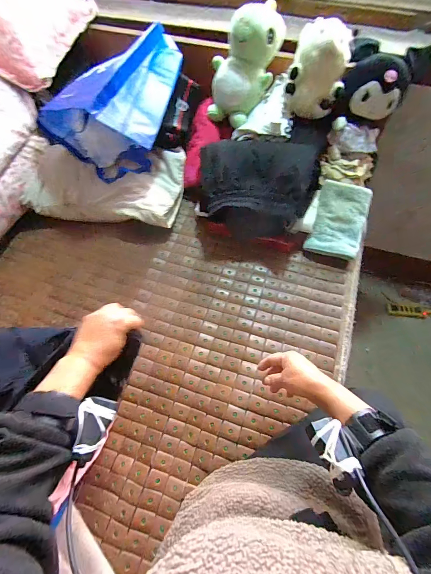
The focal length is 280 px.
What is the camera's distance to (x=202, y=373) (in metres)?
0.614

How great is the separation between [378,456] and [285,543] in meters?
0.143

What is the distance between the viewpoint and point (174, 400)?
1.946ft

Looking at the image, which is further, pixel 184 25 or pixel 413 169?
pixel 413 169

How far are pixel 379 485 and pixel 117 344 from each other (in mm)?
348

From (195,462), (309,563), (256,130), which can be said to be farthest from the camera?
(256,130)

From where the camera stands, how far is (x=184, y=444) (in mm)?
558

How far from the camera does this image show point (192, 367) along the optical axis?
620 millimetres

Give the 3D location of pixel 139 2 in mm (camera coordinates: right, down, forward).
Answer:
(-235, -879, 862)

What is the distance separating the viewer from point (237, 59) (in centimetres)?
67.5

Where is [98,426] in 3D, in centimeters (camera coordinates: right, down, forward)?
(-14.2, 16.9, 33.7)

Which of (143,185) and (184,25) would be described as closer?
(143,185)

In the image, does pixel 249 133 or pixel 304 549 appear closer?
pixel 304 549

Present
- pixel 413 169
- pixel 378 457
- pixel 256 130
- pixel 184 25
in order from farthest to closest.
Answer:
1. pixel 413 169
2. pixel 184 25
3. pixel 256 130
4. pixel 378 457

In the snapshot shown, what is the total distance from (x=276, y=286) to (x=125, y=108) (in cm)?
55.0

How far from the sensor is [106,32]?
0.833 metres

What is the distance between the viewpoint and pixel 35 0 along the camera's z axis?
75.5 cm

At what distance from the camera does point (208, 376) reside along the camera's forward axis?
2.002 feet

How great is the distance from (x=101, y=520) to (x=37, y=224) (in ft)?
2.526

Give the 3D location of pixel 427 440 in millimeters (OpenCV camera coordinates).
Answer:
(919, 665, 1211)

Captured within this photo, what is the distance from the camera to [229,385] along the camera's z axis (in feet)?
1.945

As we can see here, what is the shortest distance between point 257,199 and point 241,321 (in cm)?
29.2

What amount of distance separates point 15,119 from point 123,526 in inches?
37.03
